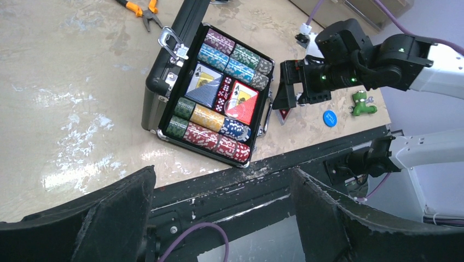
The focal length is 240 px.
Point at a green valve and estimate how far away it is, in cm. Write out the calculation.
Location: (361, 108)
Edge pixels: (360, 90), (364, 113)
Apparent span = sqrt((364 - 360)^2 + (113 - 90)^2) = 23 px
True span ≈ 7.1 cm
Distance = focal length * true span / apparent span = 240 * 7.1 / 23 = 74.1 cm
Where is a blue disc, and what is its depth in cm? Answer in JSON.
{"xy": [329, 114], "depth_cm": 70.0}
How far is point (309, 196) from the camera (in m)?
0.11
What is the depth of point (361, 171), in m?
0.63
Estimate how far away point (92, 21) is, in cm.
47.9
